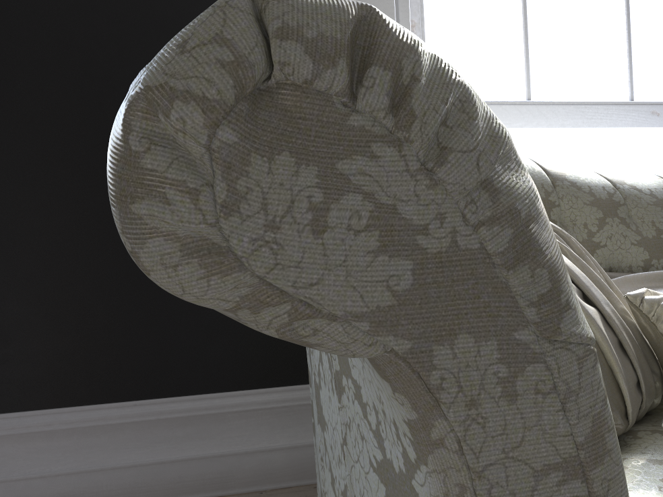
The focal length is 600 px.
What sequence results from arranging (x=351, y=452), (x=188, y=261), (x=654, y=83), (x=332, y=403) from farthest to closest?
(x=654, y=83)
(x=332, y=403)
(x=351, y=452)
(x=188, y=261)

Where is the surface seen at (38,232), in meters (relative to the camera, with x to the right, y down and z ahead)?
(-0.91, -0.05, 1.87)

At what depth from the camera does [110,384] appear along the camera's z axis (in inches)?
74.8

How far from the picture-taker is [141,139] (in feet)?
1.14

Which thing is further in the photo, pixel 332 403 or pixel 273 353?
pixel 273 353

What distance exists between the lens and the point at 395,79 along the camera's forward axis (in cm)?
37

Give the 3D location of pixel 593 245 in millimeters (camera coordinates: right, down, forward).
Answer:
(638, -7, 1451)

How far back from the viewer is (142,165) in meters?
0.35

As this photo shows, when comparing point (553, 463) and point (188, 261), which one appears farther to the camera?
point (553, 463)

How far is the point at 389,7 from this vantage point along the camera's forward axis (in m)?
1.97

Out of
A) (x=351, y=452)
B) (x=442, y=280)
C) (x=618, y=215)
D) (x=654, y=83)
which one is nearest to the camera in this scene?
(x=442, y=280)

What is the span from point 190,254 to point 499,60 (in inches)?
81.2

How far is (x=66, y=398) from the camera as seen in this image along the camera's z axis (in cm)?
187

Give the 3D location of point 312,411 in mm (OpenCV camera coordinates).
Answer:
(-34, 287, 1047)

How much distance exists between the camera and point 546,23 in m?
2.21

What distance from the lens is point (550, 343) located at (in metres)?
0.39

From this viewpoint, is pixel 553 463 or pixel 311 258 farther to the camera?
pixel 553 463

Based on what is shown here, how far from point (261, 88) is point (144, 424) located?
5.79 ft

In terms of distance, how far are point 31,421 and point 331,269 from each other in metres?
1.82

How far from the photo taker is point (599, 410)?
1.31 feet

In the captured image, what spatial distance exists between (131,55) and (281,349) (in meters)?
1.08

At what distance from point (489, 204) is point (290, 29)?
0.54 feet

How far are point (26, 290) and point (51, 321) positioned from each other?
0.12 metres
